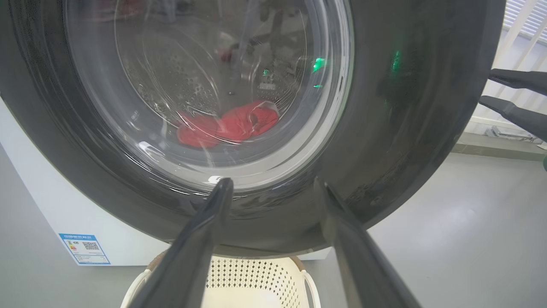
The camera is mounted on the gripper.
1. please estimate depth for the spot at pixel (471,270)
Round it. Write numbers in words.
Sixty centimetres
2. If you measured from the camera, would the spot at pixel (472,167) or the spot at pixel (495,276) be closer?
The spot at pixel (495,276)
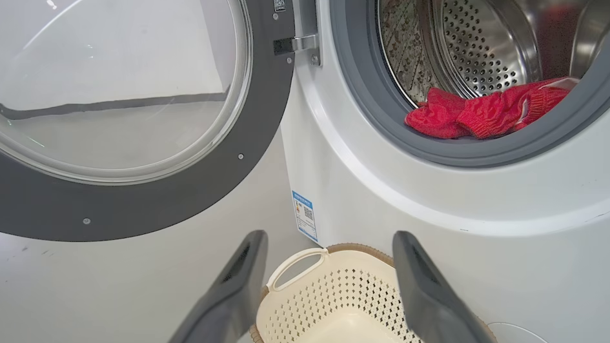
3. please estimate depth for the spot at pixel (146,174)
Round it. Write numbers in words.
Forty-one centimetres
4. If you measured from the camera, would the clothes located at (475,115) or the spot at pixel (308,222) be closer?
The clothes located at (475,115)
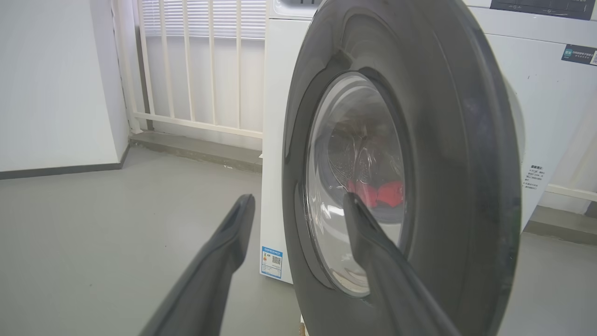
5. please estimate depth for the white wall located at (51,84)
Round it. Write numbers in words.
One hundred ten centimetres
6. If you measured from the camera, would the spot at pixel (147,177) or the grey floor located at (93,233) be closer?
The grey floor located at (93,233)
